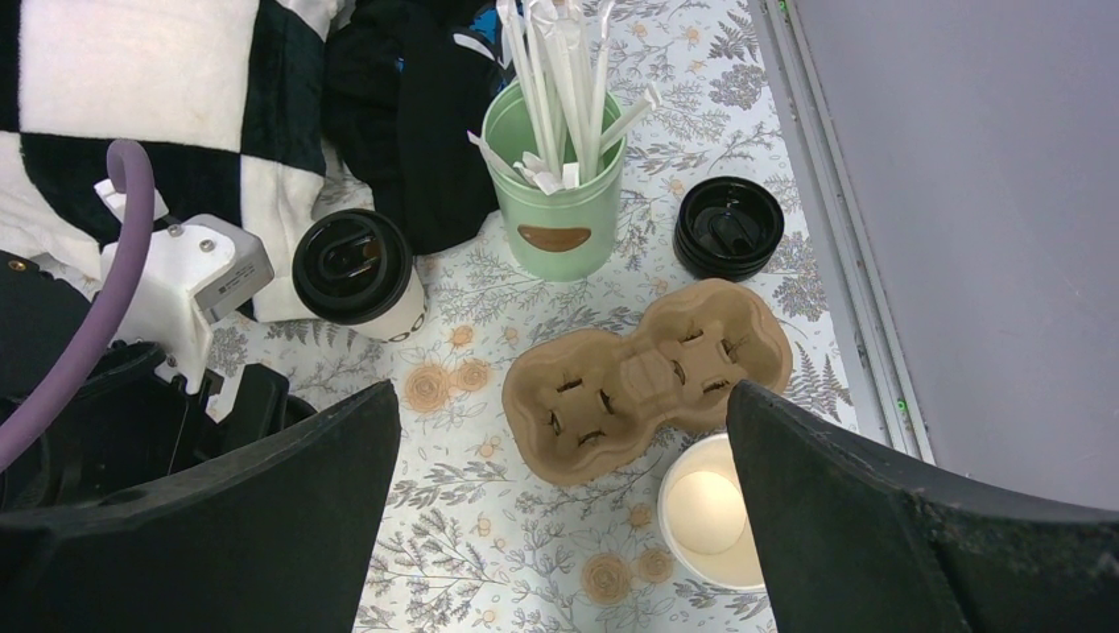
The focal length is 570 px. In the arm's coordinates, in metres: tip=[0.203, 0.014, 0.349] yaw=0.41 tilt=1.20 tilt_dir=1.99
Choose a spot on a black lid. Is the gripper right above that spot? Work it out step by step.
Black lid: at (351, 263)
Going straight down, the gripper lands at: (579, 470)
Gap right in the image ~ -0.164 m
Gap up in the image ~ 0.147 m
Image right, in the arm's axes = (cos(yaw), sin(yaw)) = (cos(0.41), sin(0.41)) = (0.917, 0.399)
Image up, in the arm's axes = (-sin(yaw), cos(yaw)) = (-0.399, 0.917)
Move = gap right * image right + gap up * image up = -0.164 * (0.917, 0.399) + 0.147 * (-0.399, 0.917) = (-0.209, 0.069) m
New position = tip + move = (0.203, 0.014) + (-0.209, 0.069) = (-0.006, 0.083) m
Distance to move = sqrt((-0.209)**2 + 0.069**2) = 0.220 m
Lined up (within 0.02 m)? 0.220 >= 0.02, so no
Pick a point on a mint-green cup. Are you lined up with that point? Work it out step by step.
Mint-green cup: at (561, 224)
Going straight down, the gripper lands at: (579, 470)
Gap right in the image ~ -0.010 m
Gap up in the image ~ 0.180 m
Image right, in the arm's axes = (cos(yaw), sin(yaw)) = (cos(0.41), sin(0.41)) = (0.917, 0.399)
Image up, in the arm's axes = (-sin(yaw), cos(yaw)) = (-0.399, 0.917)
Move = gap right * image right + gap up * image up = -0.010 * (0.917, 0.399) + 0.180 * (-0.399, 0.917) = (-0.081, 0.161) m
New position = tip + move = (0.203, 0.014) + (-0.081, 0.161) = (0.122, 0.175) m
Distance to move = sqrt((-0.081)**2 + 0.161**2) = 0.180 m
Lined up (within 0.02 m)? 0.180 >= 0.02, so no
